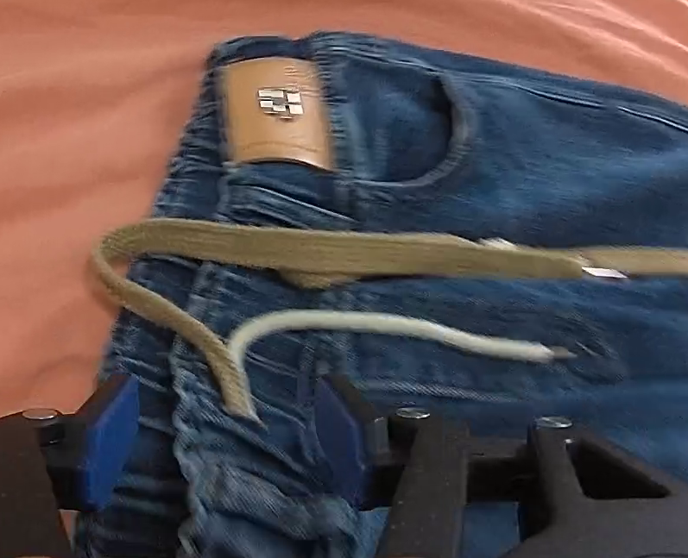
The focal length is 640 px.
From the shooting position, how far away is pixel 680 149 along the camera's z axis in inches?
13.12

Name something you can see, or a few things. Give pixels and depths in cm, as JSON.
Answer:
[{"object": "gathered waistband", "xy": [223, 433], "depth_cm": 19.4}]

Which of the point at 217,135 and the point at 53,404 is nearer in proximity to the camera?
the point at 53,404

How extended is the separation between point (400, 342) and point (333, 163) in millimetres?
90

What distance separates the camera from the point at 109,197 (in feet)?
0.839

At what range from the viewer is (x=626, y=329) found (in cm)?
24.6

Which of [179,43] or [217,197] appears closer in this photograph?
[217,197]

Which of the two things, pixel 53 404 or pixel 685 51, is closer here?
pixel 53 404

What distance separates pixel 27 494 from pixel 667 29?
1.927 ft

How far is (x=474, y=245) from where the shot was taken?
0.827ft

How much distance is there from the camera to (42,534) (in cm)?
6.5

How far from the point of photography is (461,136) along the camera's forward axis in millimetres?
295

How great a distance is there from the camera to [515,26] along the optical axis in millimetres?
404

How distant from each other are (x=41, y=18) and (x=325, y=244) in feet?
0.696

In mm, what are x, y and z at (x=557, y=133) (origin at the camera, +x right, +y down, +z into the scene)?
(111, -71, 313)

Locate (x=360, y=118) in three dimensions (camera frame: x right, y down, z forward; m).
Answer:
(0.009, -0.073, 0.293)

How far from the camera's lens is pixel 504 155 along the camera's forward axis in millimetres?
292

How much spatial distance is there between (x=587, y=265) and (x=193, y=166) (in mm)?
172
